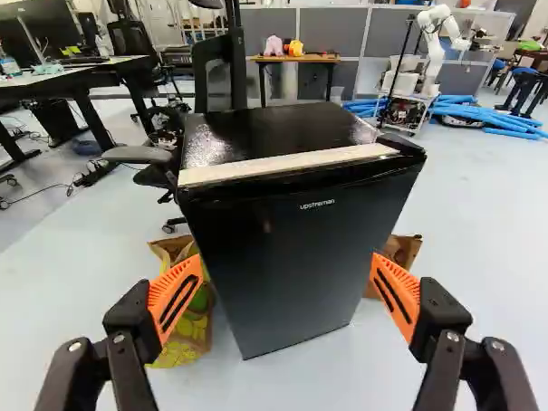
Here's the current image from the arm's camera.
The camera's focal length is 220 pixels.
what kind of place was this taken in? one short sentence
It looks like a lab or office workspace with a pale, smooth floor.
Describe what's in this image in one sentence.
A black upstreman mini fridge stands on a pale floor between two orange gripper fingers, with paper bags behind it and desks, chairs and a white robot arm in the background.
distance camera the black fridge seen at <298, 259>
Around 50.0 cm
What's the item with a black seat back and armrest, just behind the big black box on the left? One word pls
Chair
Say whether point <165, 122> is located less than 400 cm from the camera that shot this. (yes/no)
Yes
